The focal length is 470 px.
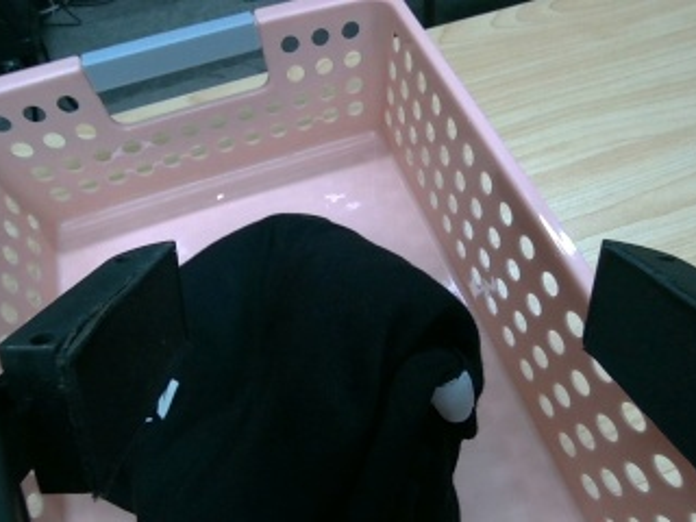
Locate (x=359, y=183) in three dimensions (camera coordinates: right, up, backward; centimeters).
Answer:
(0.7, 4.3, -26.4)

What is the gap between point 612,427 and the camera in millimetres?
145

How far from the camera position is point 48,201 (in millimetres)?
244

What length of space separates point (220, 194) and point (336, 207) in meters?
0.07

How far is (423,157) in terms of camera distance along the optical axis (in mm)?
229

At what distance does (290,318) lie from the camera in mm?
137

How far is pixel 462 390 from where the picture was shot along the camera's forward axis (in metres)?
0.11

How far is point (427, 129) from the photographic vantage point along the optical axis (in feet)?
0.71

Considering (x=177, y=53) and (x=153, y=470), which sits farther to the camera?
(x=177, y=53)

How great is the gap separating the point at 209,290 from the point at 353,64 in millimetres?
139

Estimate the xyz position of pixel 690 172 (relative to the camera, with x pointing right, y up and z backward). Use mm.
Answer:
(189, 49, -258)

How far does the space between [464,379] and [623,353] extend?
0.121ft

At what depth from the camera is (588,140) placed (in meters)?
0.27

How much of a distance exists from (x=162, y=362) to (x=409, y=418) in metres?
0.06

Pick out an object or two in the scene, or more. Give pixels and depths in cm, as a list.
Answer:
- basket [494, 218]: 17.9 cm
- crumpled black cloth [312, 359]: 12.2 cm

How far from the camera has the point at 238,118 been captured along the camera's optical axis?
0.24m

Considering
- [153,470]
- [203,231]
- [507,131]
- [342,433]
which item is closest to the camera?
[342,433]
